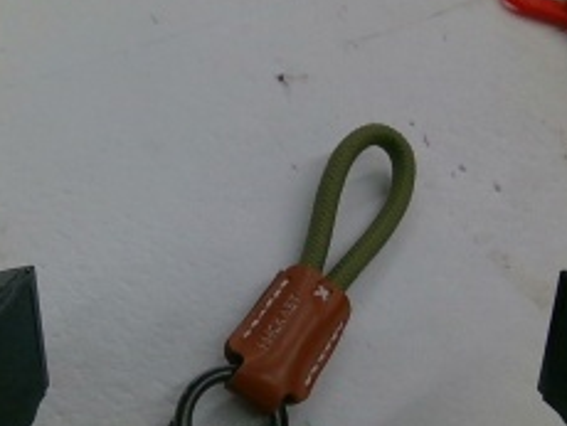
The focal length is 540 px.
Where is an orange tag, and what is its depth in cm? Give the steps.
Pixel: (279, 345)
Endpoints: (251, 312), (324, 366)
Size in the image = √((324 - 251)² + (366 - 312)²) = 91 px
Physical size ≈ 2.3 cm
Depth = focal length × physical size / size in the image = 540 × 2.3 / 91 = 13.6 cm
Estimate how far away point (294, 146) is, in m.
0.188
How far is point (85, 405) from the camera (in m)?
0.132
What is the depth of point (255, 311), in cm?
14.0
